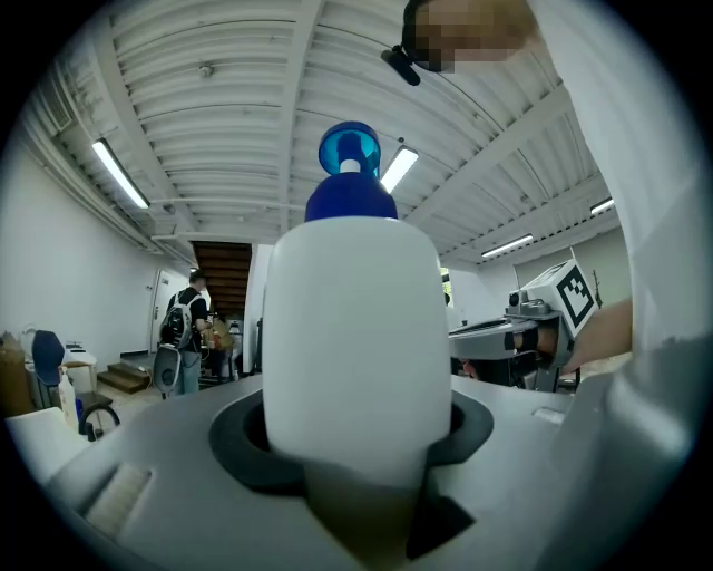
Which is the more distant of point (449, 200) and point (301, 165)? Answer in a sentence. Point (449, 200) is farther.
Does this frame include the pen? no
If I'm looking through this camera, how far away is the bottle at (358, 325)? Answer in a sentence. The depth is 0.2 ft.
Say whether point (508, 282) is located less than 7 ft from the camera that shot this. no
